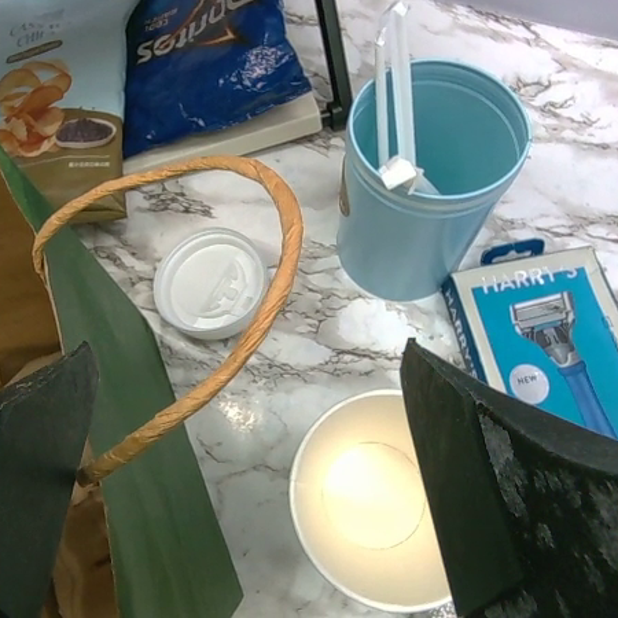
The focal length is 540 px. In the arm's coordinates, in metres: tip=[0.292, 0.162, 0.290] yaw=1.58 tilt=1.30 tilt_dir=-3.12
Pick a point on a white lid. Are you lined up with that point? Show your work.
White lid: pixel (208, 289)
Going straight down, the gripper lands at: (286, 471)
Error right in the picture: about -0.059 m
Error up in the picture: about 0.140 m
Picture right, in the arm's axes = (cos(yaw), sin(yaw)) = (cos(1.58), sin(1.58)) = (-0.009, 1.000)
Picture up, in the arm's axes = (-sin(yaw), cos(yaw)) = (-1.000, -0.009)
Move = error right * picture right + error up * picture up = -0.059 * (-0.009, 1.000) + 0.140 * (-1.000, -0.009) = (-0.139, -0.060) m
Target = tip + move = (0.292, 0.162) + (-0.139, -0.060) = (0.153, 0.102) m
Length of the move = sqrt((-0.139)^2 + (-0.060)^2) = 0.151 m
Lined up (within 0.02 m)? 0.151 >= 0.02, so no
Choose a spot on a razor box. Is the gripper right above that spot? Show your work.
Razor box: pixel (541, 330)
Going straight down, the gripper lands at: (286, 471)
Error right in the picture: about 0.193 m
Error up in the picture: about 0.092 m
Picture right, in the arm's axes = (cos(yaw), sin(yaw)) = (cos(1.58), sin(1.58)) = (-0.009, 1.000)
Picture up, in the arm's axes = (-sin(yaw), cos(yaw)) = (-1.000, -0.009)
Move = error right * picture right + error up * picture up = 0.193 * (-0.009, 1.000) + 0.092 * (-1.000, -0.009) = (-0.094, 0.192) m
Target = tip + move = (0.292, 0.162) + (-0.094, 0.192) = (0.198, 0.354) m
Length of the move = sqrt((-0.094)^2 + 0.192^2) = 0.214 m
Lined up (within 0.02 m)? 0.214 >= 0.02, so no
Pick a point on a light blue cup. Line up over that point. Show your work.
Light blue cup: pixel (404, 241)
Going straight down, the gripper lands at: (286, 471)
Error right in the picture: about 0.085 m
Error up in the picture: about 0.131 m
Picture right, in the arm's axes = (cos(yaw), sin(yaw)) = (cos(1.58), sin(1.58)) = (-0.009, 1.000)
Picture up, in the arm's axes = (-sin(yaw), cos(yaw)) = (-1.000, -0.009)
Move = error right * picture right + error up * picture up = 0.085 * (-0.009, 1.000) + 0.131 * (-1.000, -0.009) = (-0.132, 0.084) m
Target = tip + move = (0.292, 0.162) + (-0.132, 0.084) = (0.160, 0.246) m
Length of the move = sqrt((-0.132)^2 + 0.084^2) = 0.156 m
Lined up before the move (within 0.02 m)? 0.156 >= 0.02, so no
